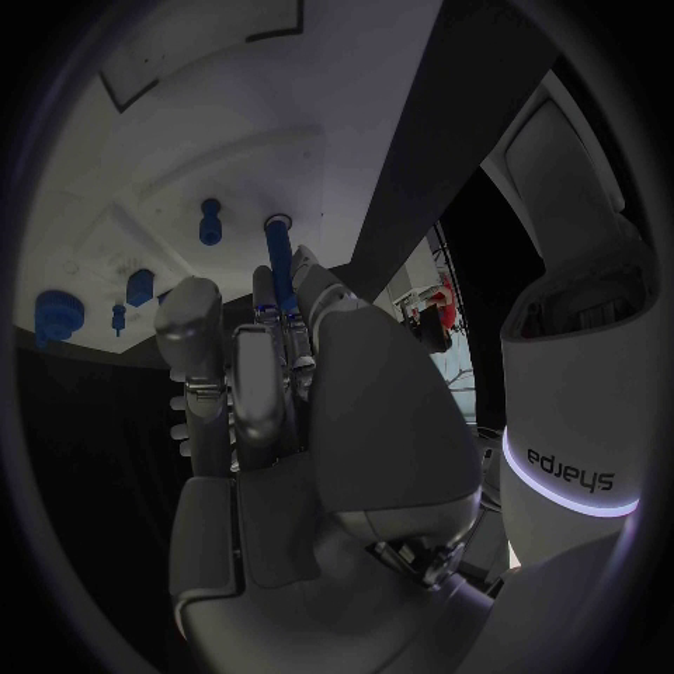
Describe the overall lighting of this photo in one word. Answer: dim
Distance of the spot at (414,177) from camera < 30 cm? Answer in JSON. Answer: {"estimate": true}
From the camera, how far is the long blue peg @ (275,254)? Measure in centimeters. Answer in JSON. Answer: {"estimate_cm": 12.6}
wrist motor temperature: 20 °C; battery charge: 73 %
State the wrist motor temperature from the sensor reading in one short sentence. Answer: The wrist motor temperature is 20 °C.
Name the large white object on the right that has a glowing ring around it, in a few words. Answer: a robot arm
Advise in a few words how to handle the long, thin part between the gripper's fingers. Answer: pinch it gently, keep it aligned
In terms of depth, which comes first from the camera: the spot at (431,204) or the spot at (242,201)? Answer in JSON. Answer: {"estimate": "spot at (242,201)"}
